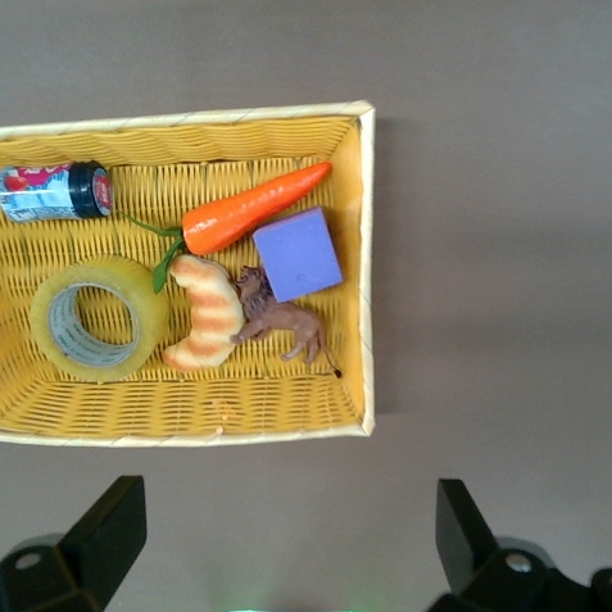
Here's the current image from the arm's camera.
The small jar within 700 millimeters of the fingers' ends?
Options: Yes | No
Yes
Does the tape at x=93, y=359 lie closer than 200 millimeters to the tips of the claw?
Options: No | Yes
No
For alignment with the carrot at x=211, y=227, is a left correction of the hand required?
Options: No | Yes
Yes
In the robot's wrist image, does the tool tip move up or down to aim at the brown animal toy?
Options: up | down
up
camera to the carrot at x=211, y=227 distance pls
Options: 3459 millimeters | 1727 millimeters | 862 millimeters | 430 millimeters
430 millimeters
